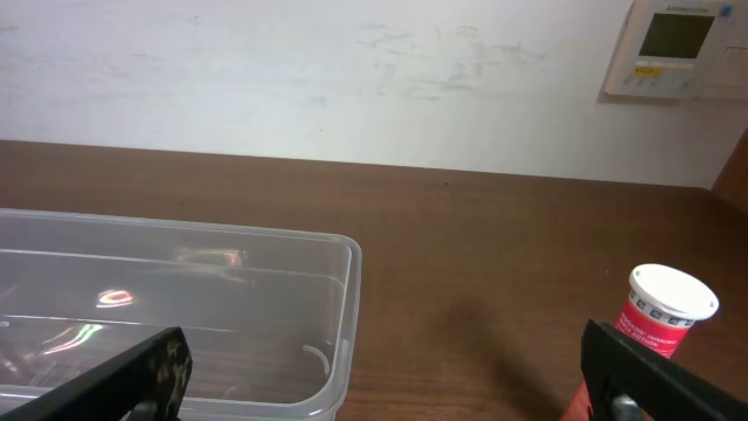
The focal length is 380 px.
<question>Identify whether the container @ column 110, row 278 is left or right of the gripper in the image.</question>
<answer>left</answer>
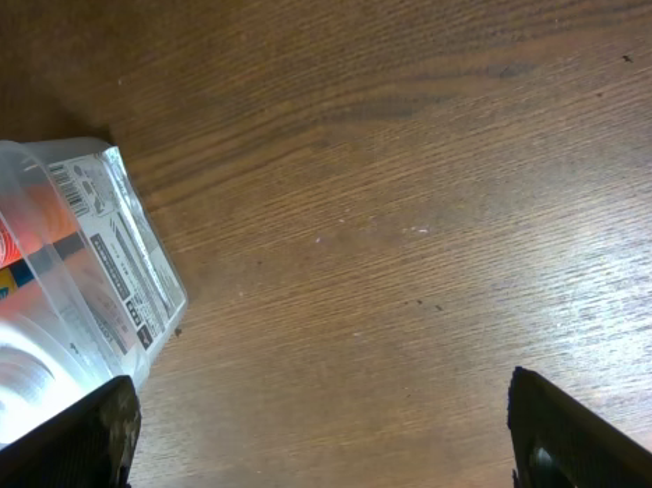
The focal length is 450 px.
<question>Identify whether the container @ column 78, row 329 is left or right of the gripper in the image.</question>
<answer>left</answer>
